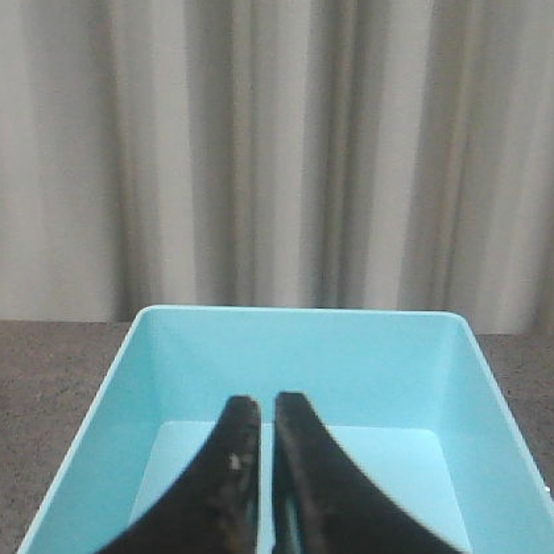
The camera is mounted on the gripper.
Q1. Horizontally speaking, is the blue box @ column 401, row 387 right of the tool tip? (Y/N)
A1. Y

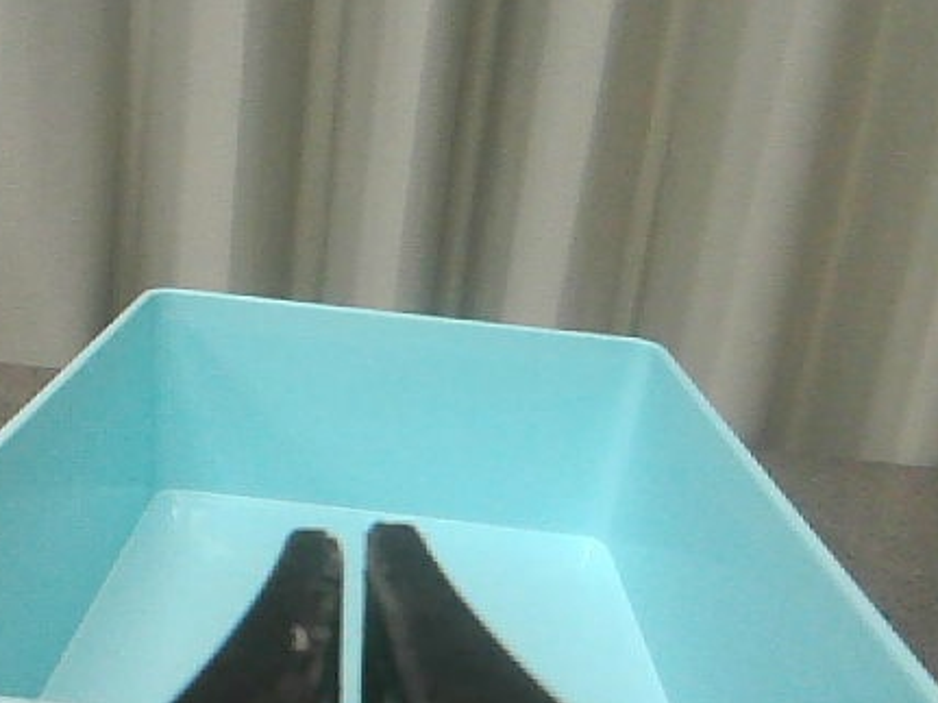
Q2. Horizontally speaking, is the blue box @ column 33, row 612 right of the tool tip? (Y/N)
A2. N

